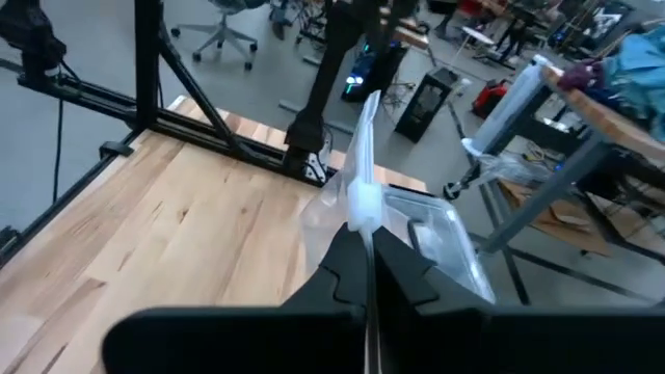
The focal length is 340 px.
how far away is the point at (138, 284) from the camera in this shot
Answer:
54.3 cm.
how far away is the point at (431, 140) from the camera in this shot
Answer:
303.6 cm.
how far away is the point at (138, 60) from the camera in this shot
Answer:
69.5 cm.
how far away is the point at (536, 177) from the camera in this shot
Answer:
192.4 cm.
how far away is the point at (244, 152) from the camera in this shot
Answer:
83.0 cm.
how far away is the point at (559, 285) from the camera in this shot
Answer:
211.1 cm.
